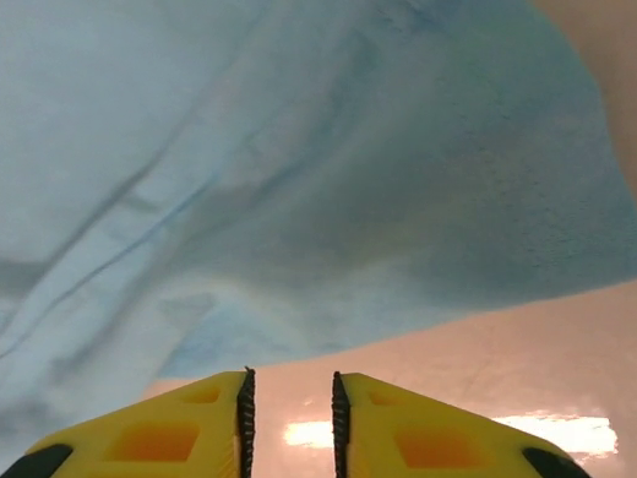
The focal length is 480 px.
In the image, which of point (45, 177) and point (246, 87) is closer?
point (246, 87)

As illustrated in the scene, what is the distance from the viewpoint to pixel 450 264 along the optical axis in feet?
0.404

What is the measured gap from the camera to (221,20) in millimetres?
131

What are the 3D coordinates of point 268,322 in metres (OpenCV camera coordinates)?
(-0.015, 0.025, 0.147)

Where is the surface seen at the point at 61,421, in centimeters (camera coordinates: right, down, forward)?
(-11.0, 7.8, 20.1)

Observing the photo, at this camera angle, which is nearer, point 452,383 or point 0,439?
point 452,383

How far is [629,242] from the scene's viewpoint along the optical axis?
0.108 meters

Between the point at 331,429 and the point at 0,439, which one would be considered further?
the point at 0,439

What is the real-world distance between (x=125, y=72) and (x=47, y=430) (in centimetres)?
16.2

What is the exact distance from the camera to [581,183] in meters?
0.108

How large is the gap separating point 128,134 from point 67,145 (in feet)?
0.095

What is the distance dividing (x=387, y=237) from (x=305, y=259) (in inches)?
0.98

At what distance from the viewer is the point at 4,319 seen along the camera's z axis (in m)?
0.201

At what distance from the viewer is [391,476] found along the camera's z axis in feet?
0.194

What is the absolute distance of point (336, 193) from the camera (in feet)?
0.426

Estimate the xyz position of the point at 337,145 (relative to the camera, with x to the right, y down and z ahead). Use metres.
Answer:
(0.005, -0.025, 0.127)

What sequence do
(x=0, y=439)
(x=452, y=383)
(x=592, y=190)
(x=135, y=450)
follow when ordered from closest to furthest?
(x=135, y=450) → (x=592, y=190) → (x=452, y=383) → (x=0, y=439)

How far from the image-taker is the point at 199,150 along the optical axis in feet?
0.470

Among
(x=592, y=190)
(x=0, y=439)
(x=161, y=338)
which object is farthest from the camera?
(x=0, y=439)

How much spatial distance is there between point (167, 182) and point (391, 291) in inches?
3.05

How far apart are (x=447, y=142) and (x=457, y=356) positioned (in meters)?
0.055

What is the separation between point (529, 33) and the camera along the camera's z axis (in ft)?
0.344

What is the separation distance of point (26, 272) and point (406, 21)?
0.564 ft
